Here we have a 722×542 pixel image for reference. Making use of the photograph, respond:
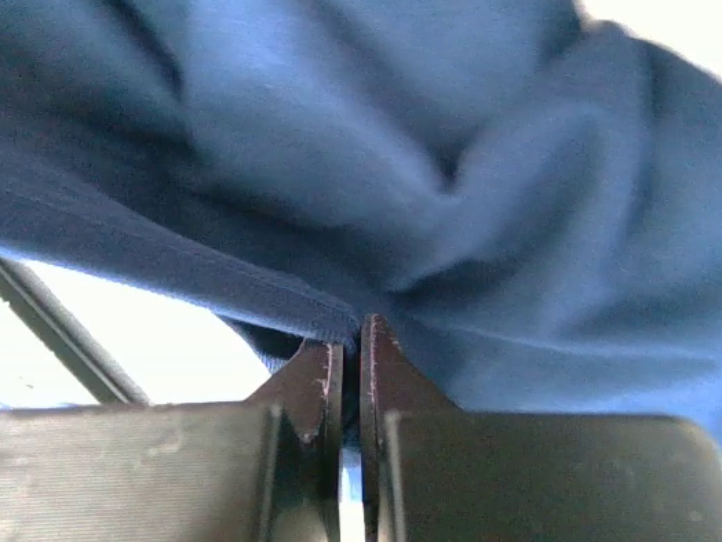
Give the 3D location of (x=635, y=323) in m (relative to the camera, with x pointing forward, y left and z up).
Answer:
(0.173, -0.089, -0.017)

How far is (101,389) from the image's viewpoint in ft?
0.995

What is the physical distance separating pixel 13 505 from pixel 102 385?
0.992 ft

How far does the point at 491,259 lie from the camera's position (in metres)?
0.180

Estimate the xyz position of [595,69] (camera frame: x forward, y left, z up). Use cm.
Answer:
(16.5, -7.3, 6.3)

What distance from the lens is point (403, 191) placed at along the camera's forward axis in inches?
6.90

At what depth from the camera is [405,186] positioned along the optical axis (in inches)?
6.88

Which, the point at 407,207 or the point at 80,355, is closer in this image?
the point at 407,207

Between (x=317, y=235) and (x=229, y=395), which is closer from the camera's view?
(x=317, y=235)

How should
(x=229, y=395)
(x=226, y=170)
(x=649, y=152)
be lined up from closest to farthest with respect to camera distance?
(x=649, y=152) → (x=226, y=170) → (x=229, y=395)

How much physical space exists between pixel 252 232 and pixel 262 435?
0.156 m

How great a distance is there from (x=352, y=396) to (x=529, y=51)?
0.130 meters

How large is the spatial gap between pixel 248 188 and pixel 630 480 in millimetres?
169

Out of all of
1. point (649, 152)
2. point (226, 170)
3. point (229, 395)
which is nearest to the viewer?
point (649, 152)

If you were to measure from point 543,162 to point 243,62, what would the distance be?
100 mm

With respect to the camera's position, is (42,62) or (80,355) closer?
(42,62)

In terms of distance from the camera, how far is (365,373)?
0.098 meters

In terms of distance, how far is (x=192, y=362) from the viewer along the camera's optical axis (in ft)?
0.907

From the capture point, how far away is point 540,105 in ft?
0.539

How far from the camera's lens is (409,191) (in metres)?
0.175

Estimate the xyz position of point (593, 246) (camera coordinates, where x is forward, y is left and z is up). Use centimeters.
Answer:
(16.7, -7.2, 0.8)

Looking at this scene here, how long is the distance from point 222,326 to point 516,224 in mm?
155

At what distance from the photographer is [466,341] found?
7.58 inches
